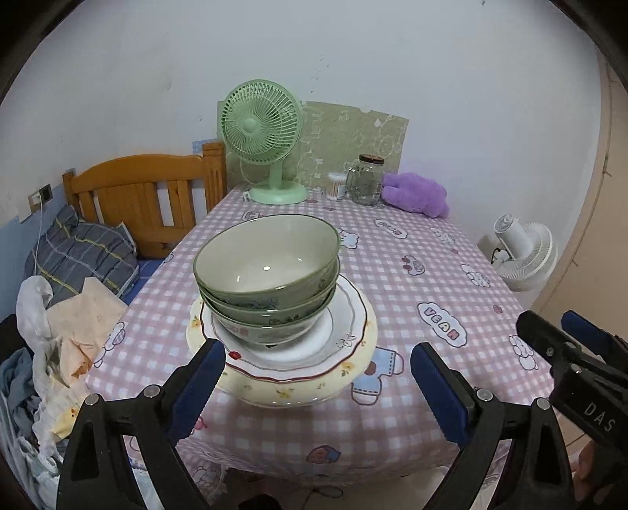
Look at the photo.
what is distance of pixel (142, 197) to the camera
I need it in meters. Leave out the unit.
0.725
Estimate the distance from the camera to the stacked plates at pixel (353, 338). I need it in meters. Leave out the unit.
0.230
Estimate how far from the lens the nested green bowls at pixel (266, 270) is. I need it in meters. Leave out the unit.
0.244
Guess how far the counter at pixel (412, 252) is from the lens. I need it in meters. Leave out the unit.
0.482
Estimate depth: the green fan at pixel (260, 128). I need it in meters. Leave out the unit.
0.447
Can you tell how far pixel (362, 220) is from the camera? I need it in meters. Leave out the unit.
0.577
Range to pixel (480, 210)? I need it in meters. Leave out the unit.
0.748
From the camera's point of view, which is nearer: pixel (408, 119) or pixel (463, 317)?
pixel (463, 317)
